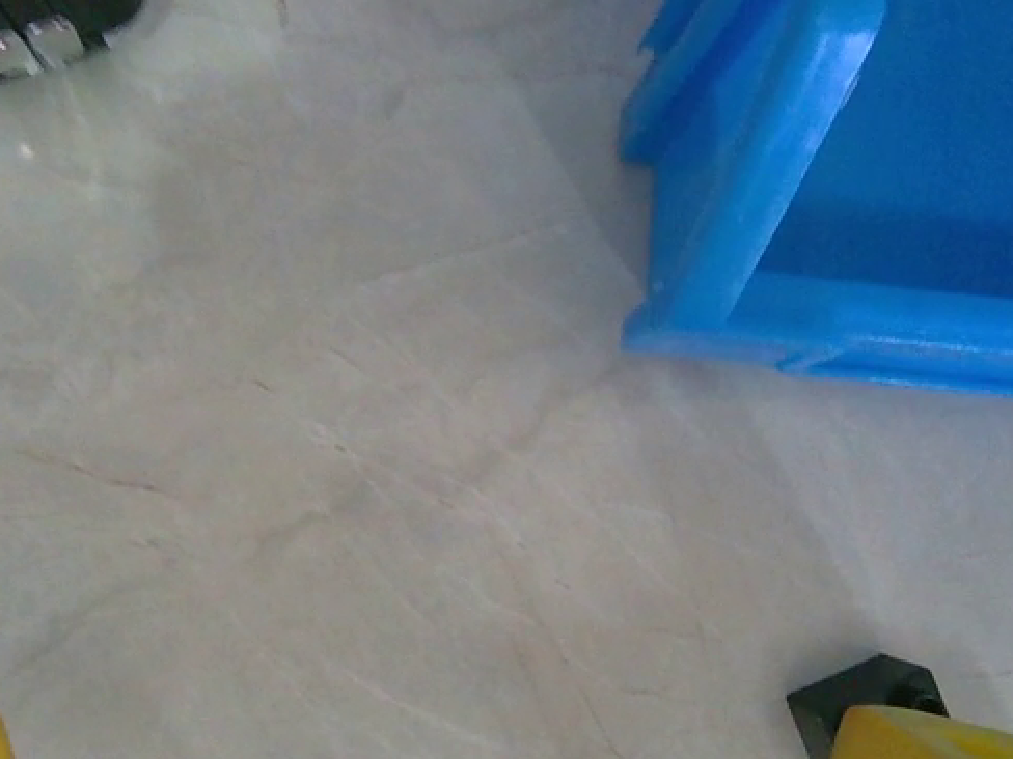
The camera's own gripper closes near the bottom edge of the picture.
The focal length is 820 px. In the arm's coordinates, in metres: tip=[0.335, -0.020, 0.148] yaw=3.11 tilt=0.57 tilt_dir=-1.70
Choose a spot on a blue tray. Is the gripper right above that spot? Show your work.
Blue tray: pixel (862, 121)
Going straight down, the gripper lands at: (386, 629)
Error right in the picture ≈ 0.139 m
Error up in the picture ≈ 0.143 m
Picture right, in the arm's axes = (cos(yaw), sin(yaw)) = (cos(3.11), sin(3.11)) = (-1.000, 0.032)
Picture up, in the arm's axes = (-sin(yaw), cos(yaw)) = (-0.032, -1.000)
Move = error right * picture right + error up * picture up = 0.139 * (-1.000, 0.032) + 0.143 * (-0.032, -1.000) = (-0.144, -0.139) m
Goal = tip + move = (0.335, -0.020) + (-0.144, -0.139) = (0.191, -0.159) m
Length of the move = sqrt((-0.144)^2 + (-0.139)^2) = 0.200 m
Lined up (within 0.02 m)? 0.200 >= 0.02, so no
